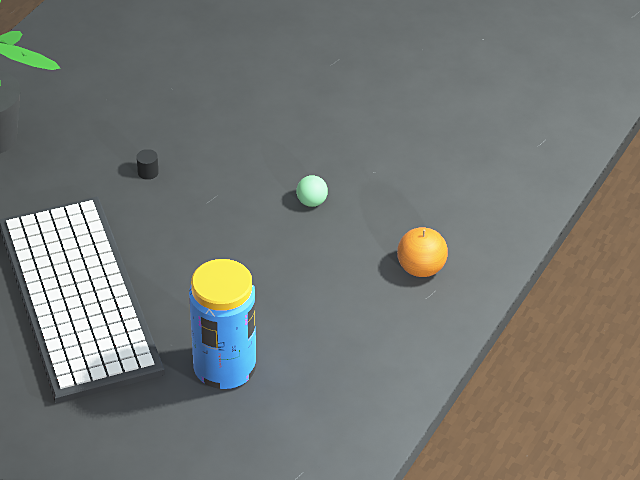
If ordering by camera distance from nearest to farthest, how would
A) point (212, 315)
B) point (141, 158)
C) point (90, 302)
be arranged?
point (212, 315) → point (90, 302) → point (141, 158)

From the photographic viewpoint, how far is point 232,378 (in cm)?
195.7

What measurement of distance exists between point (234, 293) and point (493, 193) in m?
0.474

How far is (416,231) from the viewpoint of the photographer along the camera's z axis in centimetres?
207.9

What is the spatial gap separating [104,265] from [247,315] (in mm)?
267

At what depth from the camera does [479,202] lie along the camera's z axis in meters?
2.193

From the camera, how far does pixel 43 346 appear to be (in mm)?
1997

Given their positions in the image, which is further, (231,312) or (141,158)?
(141,158)

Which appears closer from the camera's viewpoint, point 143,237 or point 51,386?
point 51,386

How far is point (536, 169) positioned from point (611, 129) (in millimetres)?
134

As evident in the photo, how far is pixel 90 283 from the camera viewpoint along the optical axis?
206.3cm

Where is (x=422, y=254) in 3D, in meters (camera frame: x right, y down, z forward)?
(0.124, 0.017, 2.061)

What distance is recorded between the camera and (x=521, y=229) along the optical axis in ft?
7.089

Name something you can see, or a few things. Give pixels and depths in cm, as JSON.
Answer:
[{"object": "ball", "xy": [312, 191], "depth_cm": 215.4}, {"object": "jar", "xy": [223, 323], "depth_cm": 188.5}]

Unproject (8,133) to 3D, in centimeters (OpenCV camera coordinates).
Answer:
(-40.5, -13.8, 222.2)

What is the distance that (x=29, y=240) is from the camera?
2.110 meters

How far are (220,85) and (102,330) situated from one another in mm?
474

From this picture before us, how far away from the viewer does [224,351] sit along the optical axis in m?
1.920
